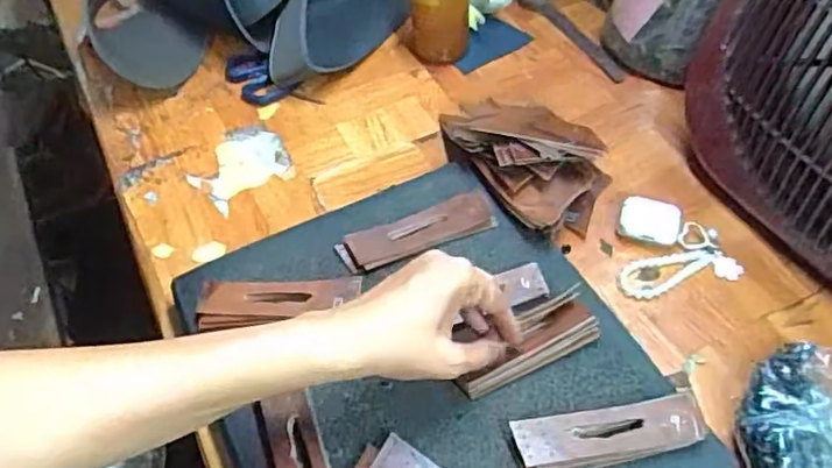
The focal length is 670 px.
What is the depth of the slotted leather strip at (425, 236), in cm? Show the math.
Edge pixels: (341, 258), (492, 205)
Actual size: about 13.4 cm
Size in pixels = sqrt((492 - 341)^2 + (258 - 205)^2) = 160 px
Distance from the camera = focal length * actual size / size in pixels = 670 * 13.4 / 160 = 56.1 cm
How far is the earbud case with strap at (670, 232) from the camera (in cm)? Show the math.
Edge pixels: (618, 272), (744, 271)
Actual size: about 10.6 cm
Size in pixels = sqrt((744 - 618)^2 + (272 - 271)^2) = 126 px
Distance from the camera = focal length * actual size / size in pixels = 670 * 10.6 / 126 = 56.4 cm
